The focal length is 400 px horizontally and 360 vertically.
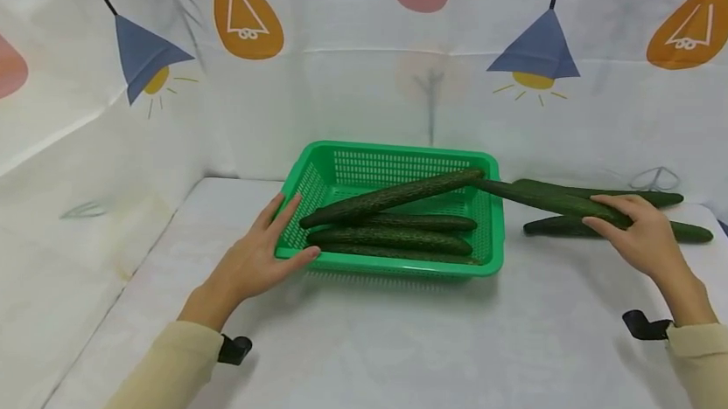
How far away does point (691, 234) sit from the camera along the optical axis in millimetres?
629

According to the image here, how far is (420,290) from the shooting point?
0.638m

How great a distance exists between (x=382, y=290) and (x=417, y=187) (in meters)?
0.195

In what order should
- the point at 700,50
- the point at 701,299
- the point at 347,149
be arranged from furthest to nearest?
1. the point at 347,149
2. the point at 700,50
3. the point at 701,299

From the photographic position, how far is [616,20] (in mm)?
471

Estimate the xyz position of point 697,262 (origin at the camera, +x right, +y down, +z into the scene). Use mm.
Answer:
(538, 108, 596)

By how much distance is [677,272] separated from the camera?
0.441 m

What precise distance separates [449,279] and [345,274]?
164 millimetres

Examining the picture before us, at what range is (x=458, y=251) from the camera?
0.647 meters

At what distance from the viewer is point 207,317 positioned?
50.9 centimetres

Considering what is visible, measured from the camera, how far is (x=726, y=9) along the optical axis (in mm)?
431

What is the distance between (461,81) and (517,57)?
9.5 cm

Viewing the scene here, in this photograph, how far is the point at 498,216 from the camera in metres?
0.598

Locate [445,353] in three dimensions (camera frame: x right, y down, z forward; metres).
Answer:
(0.115, 0.230, 0.574)

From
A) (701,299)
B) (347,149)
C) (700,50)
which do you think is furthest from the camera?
(347,149)

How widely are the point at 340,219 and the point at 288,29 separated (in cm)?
33.3

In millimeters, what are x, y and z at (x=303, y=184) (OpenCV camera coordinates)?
(-103, -40, 713)

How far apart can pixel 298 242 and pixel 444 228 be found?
0.241 m

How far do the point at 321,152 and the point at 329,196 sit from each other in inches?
3.95

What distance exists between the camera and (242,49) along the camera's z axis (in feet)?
1.948

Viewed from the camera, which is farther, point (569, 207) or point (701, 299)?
point (569, 207)

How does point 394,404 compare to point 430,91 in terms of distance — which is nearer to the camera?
point 394,404

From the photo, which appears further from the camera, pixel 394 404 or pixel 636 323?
pixel 394 404
